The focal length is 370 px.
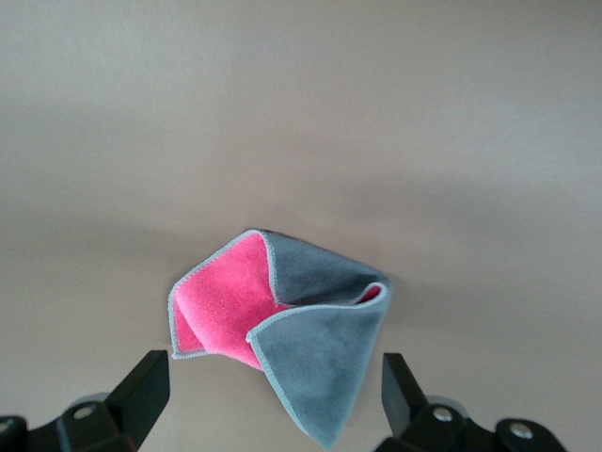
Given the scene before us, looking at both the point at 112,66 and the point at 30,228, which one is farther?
the point at 30,228

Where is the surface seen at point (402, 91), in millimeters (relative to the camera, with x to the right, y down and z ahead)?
(74, -102, 272)

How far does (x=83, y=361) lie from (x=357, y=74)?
0.342 metres

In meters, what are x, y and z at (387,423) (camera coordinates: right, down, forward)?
(0.082, 0.191, 0.353)

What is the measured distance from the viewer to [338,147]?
283 millimetres

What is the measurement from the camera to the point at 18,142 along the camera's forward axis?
10.89 inches

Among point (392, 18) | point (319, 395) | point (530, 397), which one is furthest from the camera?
point (530, 397)

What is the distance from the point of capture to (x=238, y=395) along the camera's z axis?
13.47 inches

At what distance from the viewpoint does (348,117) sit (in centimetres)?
27.7

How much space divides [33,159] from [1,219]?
59mm

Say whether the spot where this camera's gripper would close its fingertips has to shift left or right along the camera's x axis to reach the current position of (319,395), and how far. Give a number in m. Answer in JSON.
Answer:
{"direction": "right", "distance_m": 0.024}

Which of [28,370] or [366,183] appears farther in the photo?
[28,370]

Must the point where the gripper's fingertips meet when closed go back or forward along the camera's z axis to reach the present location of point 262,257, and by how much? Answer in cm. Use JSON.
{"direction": "forward", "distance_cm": 14.1}

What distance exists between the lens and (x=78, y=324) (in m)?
0.320

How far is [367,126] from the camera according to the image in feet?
0.914

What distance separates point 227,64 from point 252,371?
0.262 metres

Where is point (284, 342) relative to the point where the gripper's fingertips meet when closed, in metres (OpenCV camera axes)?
(-0.005, 0.034, 0.135)

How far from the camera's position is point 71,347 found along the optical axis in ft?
1.068

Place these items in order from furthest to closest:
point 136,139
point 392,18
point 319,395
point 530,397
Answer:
point 530,397, point 319,395, point 136,139, point 392,18

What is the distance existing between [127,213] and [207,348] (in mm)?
127

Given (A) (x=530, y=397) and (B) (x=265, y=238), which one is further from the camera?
(A) (x=530, y=397)

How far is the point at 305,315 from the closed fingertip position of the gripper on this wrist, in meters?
0.135

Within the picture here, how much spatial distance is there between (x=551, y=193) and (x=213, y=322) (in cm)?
29.1

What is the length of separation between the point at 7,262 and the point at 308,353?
0.866 ft

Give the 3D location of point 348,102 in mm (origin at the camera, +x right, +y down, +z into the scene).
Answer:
(34, -94, 274)

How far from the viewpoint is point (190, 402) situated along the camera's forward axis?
1.125 feet

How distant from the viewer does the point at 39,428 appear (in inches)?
4.17
